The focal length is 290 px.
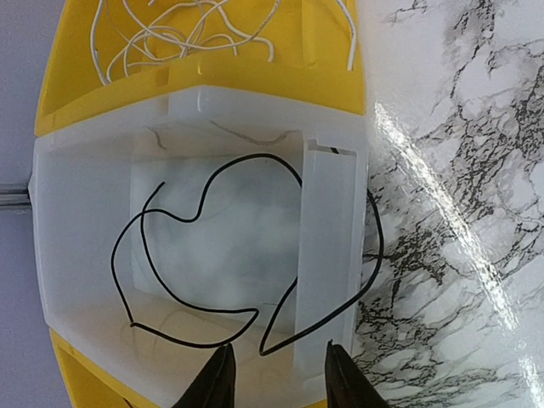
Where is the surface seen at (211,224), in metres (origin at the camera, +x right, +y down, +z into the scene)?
(-0.040, 0.009, 0.169)

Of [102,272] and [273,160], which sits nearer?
[273,160]

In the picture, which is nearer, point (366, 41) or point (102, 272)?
point (366, 41)

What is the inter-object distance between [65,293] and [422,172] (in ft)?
0.735

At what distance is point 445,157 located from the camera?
118mm

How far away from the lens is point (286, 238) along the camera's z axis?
151 mm

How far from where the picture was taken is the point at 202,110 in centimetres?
8.1

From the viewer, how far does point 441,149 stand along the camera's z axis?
11.9 centimetres

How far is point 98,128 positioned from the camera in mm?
100

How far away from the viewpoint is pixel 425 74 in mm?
119

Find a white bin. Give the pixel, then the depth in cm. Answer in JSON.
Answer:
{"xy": [332, 212], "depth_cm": 10.6}

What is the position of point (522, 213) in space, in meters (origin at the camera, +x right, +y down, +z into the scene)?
(0.118, 0.002, 0.103)

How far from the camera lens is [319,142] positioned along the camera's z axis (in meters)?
0.098

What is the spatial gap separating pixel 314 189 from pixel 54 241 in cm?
16.4

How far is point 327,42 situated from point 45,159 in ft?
0.553

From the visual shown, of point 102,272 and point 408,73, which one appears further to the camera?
point 102,272

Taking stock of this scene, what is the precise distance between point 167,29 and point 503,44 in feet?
0.712

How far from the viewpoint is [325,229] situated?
107mm
